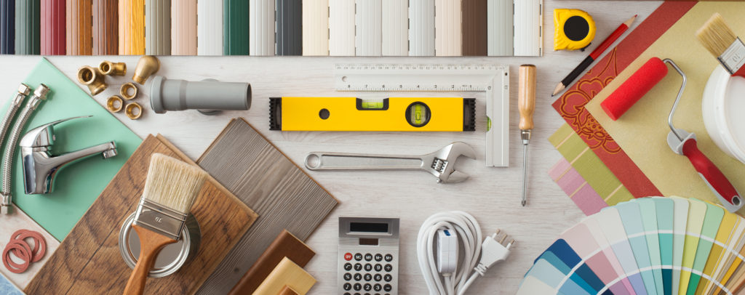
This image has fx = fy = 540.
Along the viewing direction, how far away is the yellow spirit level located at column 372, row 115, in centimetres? Roughly 75.1 cm from the viewpoint.
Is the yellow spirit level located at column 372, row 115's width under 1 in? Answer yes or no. No
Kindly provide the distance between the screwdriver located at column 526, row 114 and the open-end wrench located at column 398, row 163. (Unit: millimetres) Approximately 188 mm.
